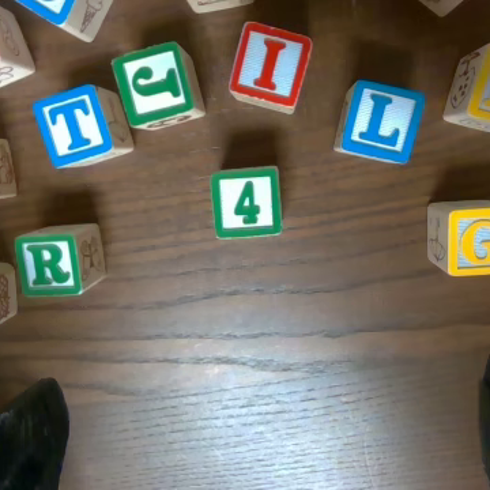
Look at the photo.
Input: If tape were laid horizontally from the left edge of the picture, which would it reach only using more tape, the blue-lettered block at (380, 120) or the red-bordered cube at (271, 61)?
[A] the red-bordered cube
[B] the blue-lettered block
Output: B
Input: Suppose the photo is turned upside down. Does the blue-lettered block at (380, 120) end up nearer the top than the green block at (247, 202)?
[A] yes
[B] no
Output: B
Input: Which side of the image, left or right, is farther from the blue-lettered block at (380, 120)?
[A] right
[B] left
Output: B
